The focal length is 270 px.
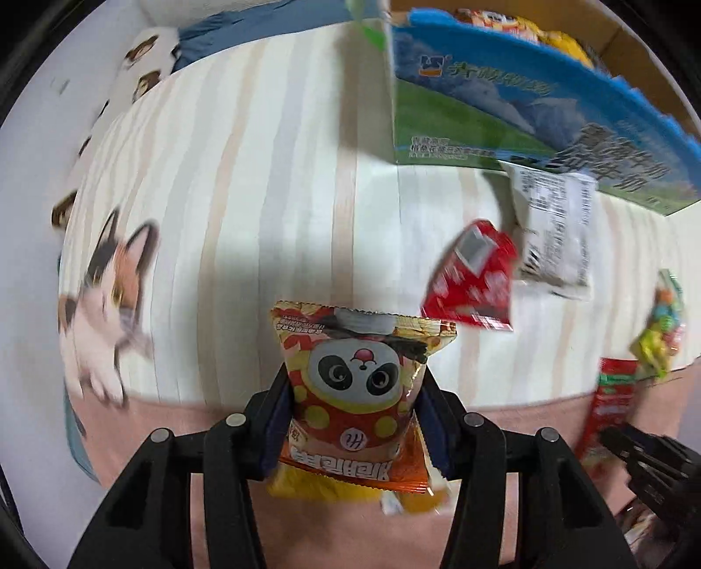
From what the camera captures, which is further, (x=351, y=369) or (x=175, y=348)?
(x=175, y=348)

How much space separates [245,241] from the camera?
0.515ft

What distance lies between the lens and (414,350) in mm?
90

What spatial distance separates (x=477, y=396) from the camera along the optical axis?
15.7 centimetres

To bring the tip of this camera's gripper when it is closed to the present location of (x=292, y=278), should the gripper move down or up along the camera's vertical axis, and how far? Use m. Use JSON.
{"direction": "up", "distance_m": 0.043}

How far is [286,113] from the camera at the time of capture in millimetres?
159

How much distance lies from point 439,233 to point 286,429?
13.4 centimetres

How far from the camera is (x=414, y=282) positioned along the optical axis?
0.154m

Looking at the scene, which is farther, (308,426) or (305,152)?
(305,152)

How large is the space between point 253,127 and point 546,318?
25.3 centimetres

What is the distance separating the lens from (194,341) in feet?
0.515

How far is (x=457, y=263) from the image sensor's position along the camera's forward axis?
0.503 feet

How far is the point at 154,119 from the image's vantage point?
6.65 inches

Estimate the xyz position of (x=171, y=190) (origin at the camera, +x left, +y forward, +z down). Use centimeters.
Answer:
(14.2, 16.3, -8.0)

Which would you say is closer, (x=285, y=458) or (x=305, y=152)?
(x=285, y=458)

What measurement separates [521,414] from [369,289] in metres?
0.143

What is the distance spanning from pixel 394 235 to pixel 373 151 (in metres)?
0.059

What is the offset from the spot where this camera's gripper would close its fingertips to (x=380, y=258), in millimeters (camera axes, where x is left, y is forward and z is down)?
(-16, 24, -55)

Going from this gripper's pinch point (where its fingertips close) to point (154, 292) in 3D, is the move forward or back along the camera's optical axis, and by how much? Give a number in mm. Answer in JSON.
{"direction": "forward", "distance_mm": 29}

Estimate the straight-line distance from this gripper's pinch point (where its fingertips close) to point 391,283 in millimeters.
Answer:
52

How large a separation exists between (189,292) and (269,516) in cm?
18.6

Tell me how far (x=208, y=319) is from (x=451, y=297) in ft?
0.506

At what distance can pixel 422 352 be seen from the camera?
0.295ft

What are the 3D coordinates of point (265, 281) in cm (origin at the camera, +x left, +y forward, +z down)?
(5.3, 15.6, -0.7)

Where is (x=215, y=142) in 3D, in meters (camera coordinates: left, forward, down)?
(0.105, 0.161, -0.116)
